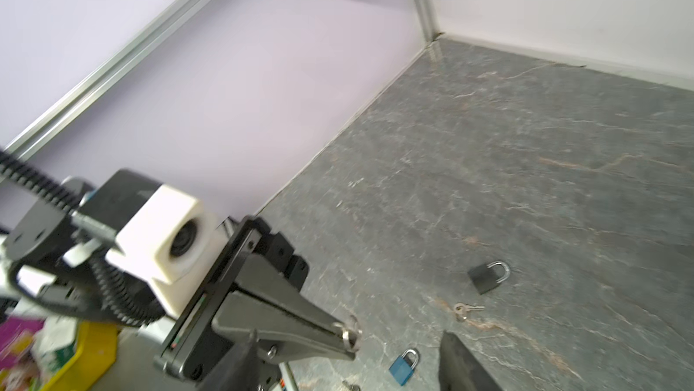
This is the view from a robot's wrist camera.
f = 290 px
If the photo were rotated a quarter turn clockwise, would the loose key at (466, 309) end up nearer the bottom or top?
bottom
Sweeping left in the camera image, does the gripper travel toward or away from the blue padlock at (402, 366)?
away from
If someone wants to set a spoon beside the loose key at (466, 309) on the same side as the gripper, which side, right or left, in the camera's view should they use?
left
Sweeping a ruler's edge top-to-bottom across the picture, which object does it meet first, the blue padlock at (402, 366) or the black padlock at (488, 276)?
the black padlock
